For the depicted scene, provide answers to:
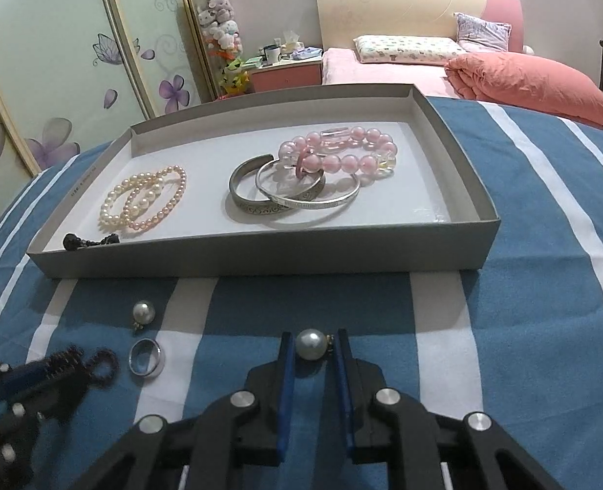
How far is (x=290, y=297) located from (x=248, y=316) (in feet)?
0.08

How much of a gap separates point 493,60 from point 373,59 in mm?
757

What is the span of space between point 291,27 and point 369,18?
0.53m

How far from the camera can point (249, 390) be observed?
81 mm

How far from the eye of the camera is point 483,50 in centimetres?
133.6

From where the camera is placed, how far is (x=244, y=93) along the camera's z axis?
1.86 meters

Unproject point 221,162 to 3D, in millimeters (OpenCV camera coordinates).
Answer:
(-70, -73, 252)

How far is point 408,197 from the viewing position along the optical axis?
0.599 ft

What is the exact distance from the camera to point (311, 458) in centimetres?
9.4

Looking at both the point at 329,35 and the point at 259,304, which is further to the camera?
the point at 329,35

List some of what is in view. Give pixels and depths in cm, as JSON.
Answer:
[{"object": "pearl earring", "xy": [310, 345], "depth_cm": 11.9}]

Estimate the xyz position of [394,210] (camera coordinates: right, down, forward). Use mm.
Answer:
(56, -22, 177)

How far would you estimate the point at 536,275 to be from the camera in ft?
0.42

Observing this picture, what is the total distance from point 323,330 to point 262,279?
0.04 meters

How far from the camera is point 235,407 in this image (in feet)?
0.23

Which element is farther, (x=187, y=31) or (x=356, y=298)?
(x=187, y=31)

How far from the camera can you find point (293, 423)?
0.10 meters

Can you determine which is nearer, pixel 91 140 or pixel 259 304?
pixel 259 304
